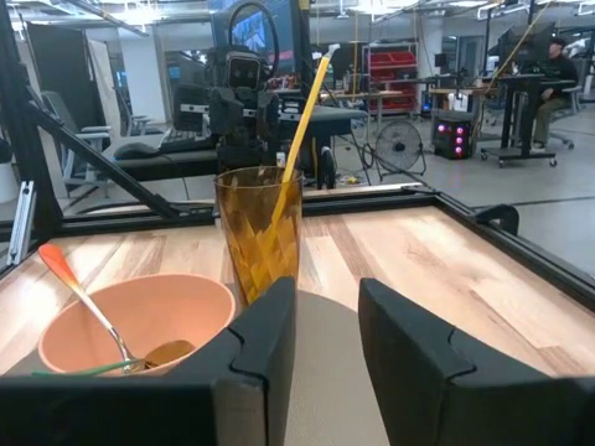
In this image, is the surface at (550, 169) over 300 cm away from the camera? yes
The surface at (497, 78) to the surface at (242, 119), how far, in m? about 4.193 m
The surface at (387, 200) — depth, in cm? about 78.2 cm
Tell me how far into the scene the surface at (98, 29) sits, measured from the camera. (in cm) about 436.8 cm
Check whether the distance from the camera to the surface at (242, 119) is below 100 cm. yes
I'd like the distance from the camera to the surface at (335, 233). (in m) about 0.665 m
